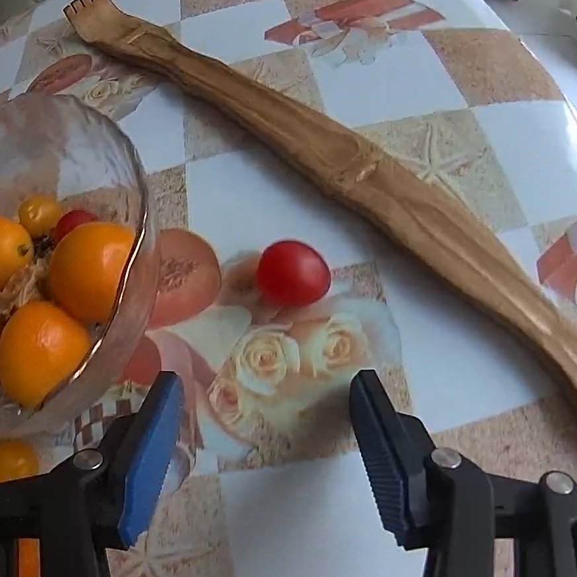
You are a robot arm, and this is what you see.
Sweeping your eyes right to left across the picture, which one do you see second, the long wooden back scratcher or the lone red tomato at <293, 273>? The lone red tomato
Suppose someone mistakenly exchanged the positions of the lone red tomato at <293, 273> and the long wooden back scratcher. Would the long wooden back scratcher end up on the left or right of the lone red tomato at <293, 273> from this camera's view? Left
